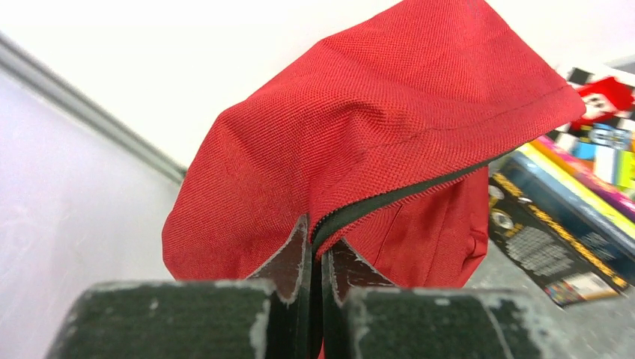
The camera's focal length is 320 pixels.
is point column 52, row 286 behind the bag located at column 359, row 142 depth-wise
yes
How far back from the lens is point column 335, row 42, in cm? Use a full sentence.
The camera sees point column 335, row 42 at a depth of 15.7 centimeters.
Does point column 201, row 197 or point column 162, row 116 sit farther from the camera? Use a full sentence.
Of the pair point column 201, row 197 and point column 162, row 116, the one farther out is point column 162, row 116.
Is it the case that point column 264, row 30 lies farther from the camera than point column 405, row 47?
yes
